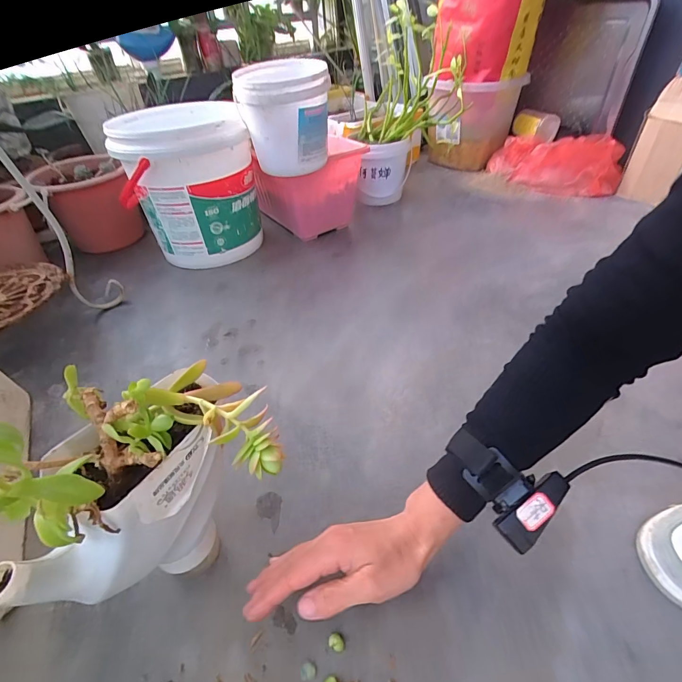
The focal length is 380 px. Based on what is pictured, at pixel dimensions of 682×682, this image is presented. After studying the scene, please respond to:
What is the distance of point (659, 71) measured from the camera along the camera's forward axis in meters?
0.907

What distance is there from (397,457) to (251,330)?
32.7 cm

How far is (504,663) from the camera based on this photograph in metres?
0.296

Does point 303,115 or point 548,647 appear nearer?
point 548,647

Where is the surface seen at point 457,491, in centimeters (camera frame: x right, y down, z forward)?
(9.6, 12.3, 30.9)

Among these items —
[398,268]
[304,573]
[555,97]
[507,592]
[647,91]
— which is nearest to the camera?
[304,573]

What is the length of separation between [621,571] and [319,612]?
26.8 centimetres

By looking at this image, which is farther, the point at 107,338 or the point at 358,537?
the point at 107,338

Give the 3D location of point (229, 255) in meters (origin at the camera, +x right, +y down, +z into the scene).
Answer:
(-0.231, -0.176, 0.782)

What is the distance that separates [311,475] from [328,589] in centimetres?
15.1

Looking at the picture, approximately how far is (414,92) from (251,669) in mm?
1260

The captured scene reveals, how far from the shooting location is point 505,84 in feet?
3.302

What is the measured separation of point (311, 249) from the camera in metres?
0.822

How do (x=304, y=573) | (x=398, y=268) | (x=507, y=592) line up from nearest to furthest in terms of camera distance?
(x=304, y=573) → (x=507, y=592) → (x=398, y=268)

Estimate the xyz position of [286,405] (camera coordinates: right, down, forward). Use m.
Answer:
(-0.073, 0.087, 0.508)

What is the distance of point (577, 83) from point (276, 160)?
923 mm

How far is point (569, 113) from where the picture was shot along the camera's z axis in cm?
105.9

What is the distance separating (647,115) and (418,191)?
0.508 meters

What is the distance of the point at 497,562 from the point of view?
13.52 inches

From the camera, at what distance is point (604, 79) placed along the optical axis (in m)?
0.998

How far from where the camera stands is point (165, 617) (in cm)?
33.5

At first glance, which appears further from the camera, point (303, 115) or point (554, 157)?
point (554, 157)

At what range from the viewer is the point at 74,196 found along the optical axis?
0.750 metres
